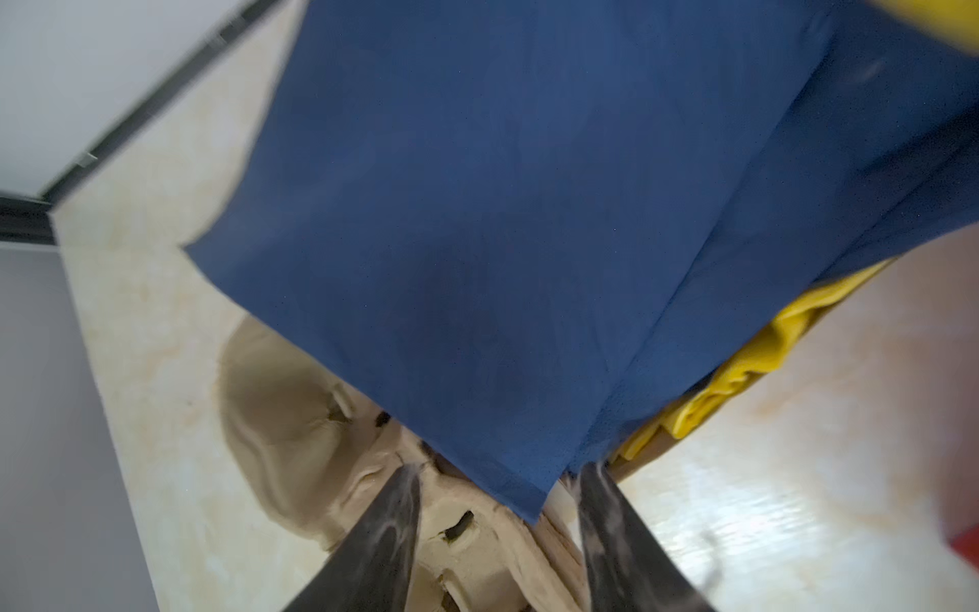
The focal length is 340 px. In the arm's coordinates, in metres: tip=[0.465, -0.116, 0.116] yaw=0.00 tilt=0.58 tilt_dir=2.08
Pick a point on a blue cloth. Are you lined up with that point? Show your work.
Blue cloth: pixel (521, 175)
Where the gripper would land: (546, 394)
Offset right in the picture ~ -0.003 m
Offset up in the picture ~ 0.099 m
Picture right, in the arm's axes = (cos(yaw), sin(yaw)) = (cos(0.00), sin(0.00)) = (1.000, 0.000)
Picture up, in the arm's axes = (-sin(yaw), cos(yaw)) = (0.000, 1.000)
Move = offset right * picture right + offset up * picture up = -0.003 * (1.000, 0.000) + 0.099 * (0.000, 1.000) = (-0.003, 0.099) m
New position = tip + move = (0.465, -0.116) + (-0.003, 0.099) = (0.462, -0.017) m
Length of the move = sqrt((-0.003)**2 + 0.099**2) = 0.099 m
Lined up (within 0.02 m)? 0.099 >= 0.02, so no
